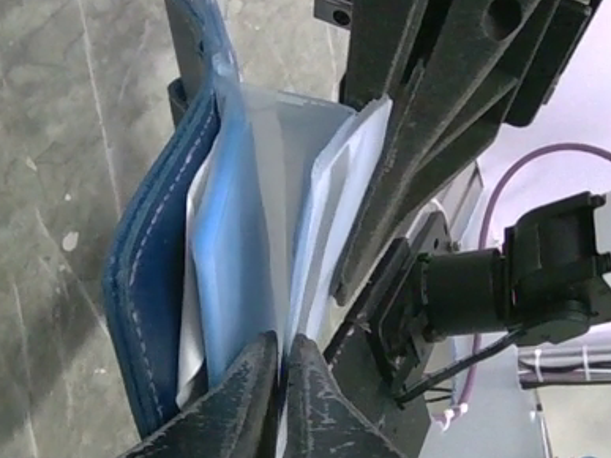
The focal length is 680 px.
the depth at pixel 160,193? 12.3 cm
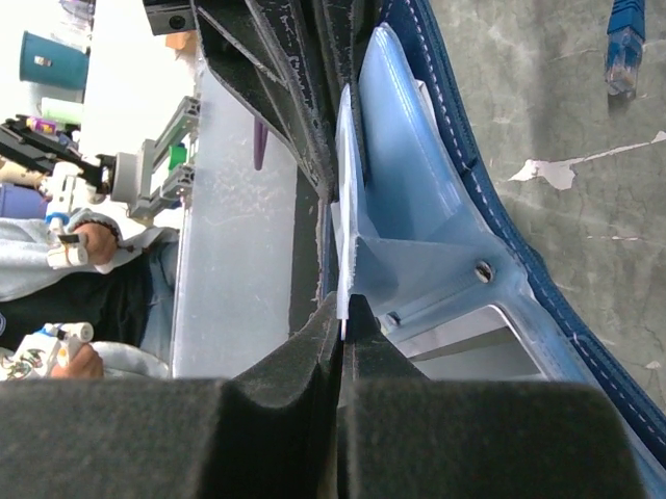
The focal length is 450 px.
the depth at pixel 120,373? 100.0 cm
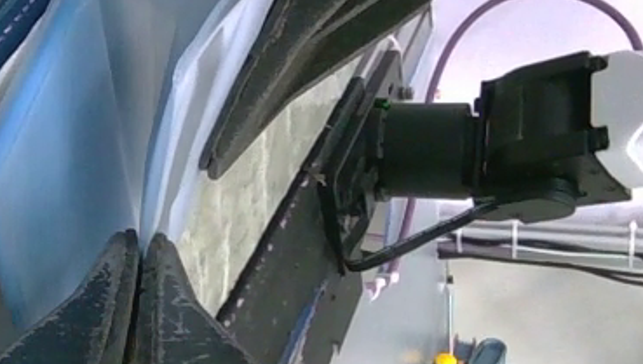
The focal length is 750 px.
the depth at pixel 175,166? 14.8 cm
